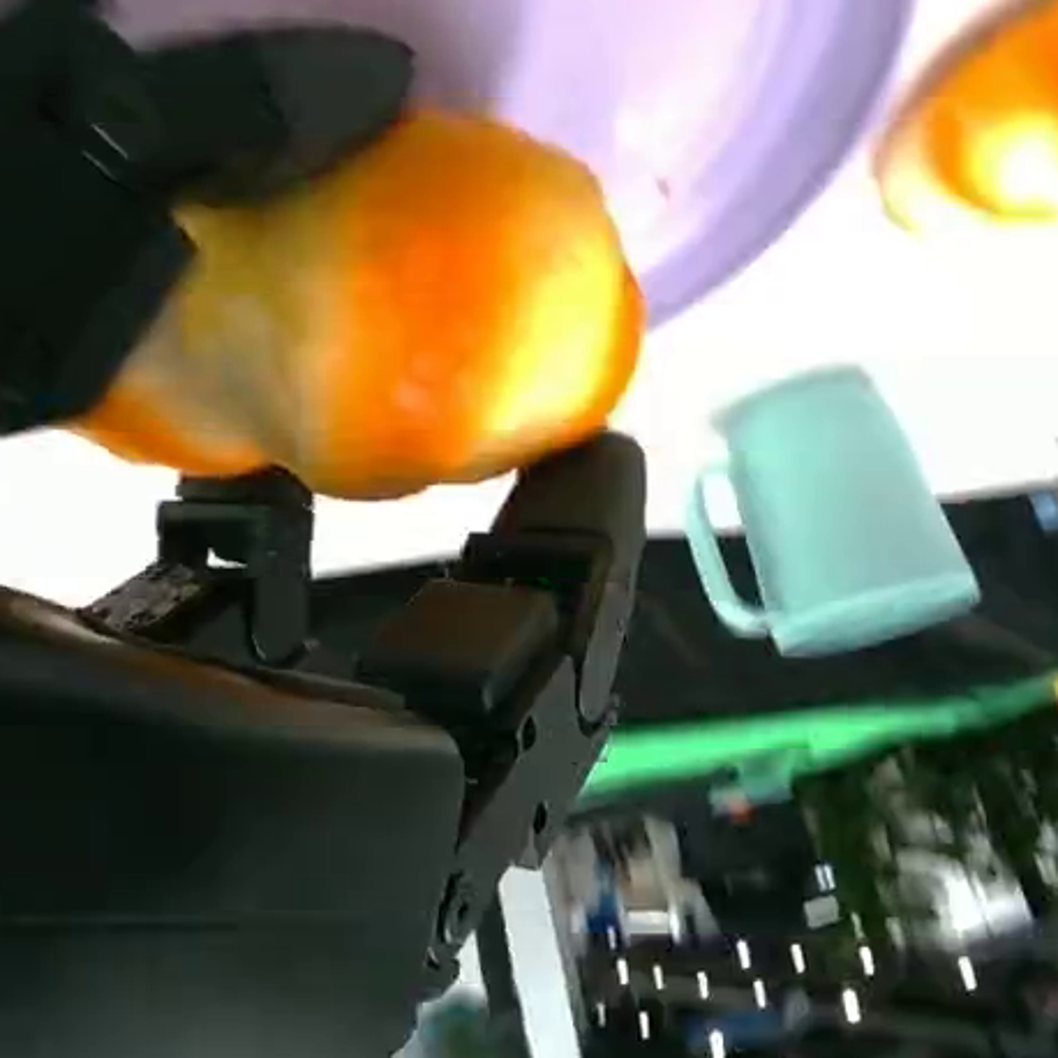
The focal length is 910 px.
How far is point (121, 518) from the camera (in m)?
0.358
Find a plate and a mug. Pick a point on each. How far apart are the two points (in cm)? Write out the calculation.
Plate: at (710, 68), depth ≈ 18.8 cm
Mug: at (825, 516), depth ≈ 34.0 cm
Offset across the image ≈ 12.5 cm
Depth offset = 34.0 − 18.8 = 15.2 cm
Distance = √(offset across the image² + depth offset²) = √(12.5² + 15.2²) = 19.7 cm
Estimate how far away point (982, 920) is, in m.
3.766
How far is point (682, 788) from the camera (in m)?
1.285
